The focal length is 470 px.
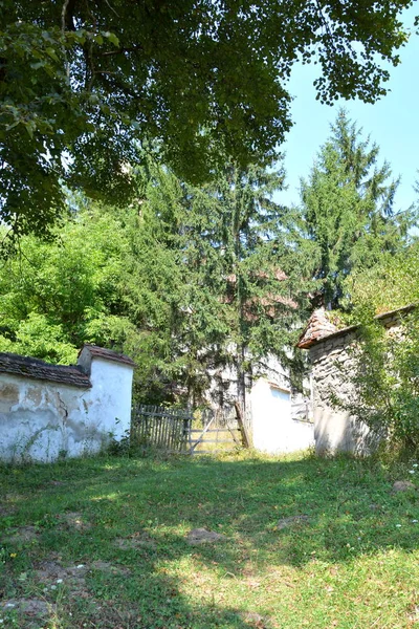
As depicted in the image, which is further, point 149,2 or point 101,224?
point 101,224

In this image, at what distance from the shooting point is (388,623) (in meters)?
3.09

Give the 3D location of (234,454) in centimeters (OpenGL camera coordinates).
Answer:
(74, -421, -1429)

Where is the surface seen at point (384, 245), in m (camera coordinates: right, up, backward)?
(8.02, 3.14, -21.72)

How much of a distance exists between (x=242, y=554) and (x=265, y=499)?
195 centimetres

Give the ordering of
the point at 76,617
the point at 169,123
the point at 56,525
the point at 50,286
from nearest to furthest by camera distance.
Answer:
the point at 76,617, the point at 56,525, the point at 169,123, the point at 50,286

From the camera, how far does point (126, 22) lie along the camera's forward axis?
666 centimetres

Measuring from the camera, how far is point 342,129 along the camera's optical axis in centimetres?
2355

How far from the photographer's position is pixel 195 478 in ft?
27.3

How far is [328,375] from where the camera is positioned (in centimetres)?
993

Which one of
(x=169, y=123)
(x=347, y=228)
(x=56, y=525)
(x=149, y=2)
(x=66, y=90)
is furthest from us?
(x=347, y=228)

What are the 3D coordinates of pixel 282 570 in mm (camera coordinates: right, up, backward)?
(623, -2191, -4062)

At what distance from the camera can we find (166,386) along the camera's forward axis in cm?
1897

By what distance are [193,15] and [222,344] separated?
13733 mm

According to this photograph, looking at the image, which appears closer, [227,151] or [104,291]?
[227,151]

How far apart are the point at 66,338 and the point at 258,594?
1541 cm

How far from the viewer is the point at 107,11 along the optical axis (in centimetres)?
686

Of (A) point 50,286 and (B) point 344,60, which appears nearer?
(B) point 344,60

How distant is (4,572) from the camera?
3732 millimetres

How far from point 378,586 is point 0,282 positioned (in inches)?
706

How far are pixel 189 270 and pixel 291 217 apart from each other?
16.8ft

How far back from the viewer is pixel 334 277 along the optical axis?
825 inches

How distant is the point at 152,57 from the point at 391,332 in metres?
5.83
